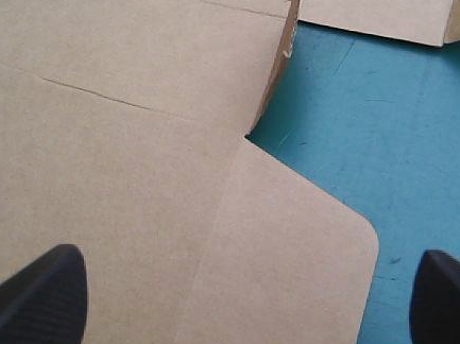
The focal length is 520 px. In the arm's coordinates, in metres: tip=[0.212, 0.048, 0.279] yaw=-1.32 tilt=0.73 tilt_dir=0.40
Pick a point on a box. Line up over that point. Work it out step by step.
Box: at (118, 76)
Spot straight below the gripper: (285, 318)
Gap right in the picture ≈ -0.118 m
Gap up in the picture ≈ 0.162 m
Picture right, in the arm's axes = (cos(yaw), sin(yaw)) = (cos(-1.32), sin(-1.32)) = (0.248, -0.969)
Picture up, in the arm's axes = (-sin(yaw), cos(yaw)) = (0.969, 0.248)
Move = gap right × picture right + gap up × picture up = -0.118 × (0.248, -0.969) + 0.162 × (0.969, 0.248) = (0.128, 0.155) m
Goal = tip + move = (0.212, 0.048) + (0.128, 0.155) = (0.340, 0.203) m
Length of the move = √(0.128² + 0.155²) = 0.201 m
Already lined up (within 0.02 m)? 0.201 ≥ 0.02, so no
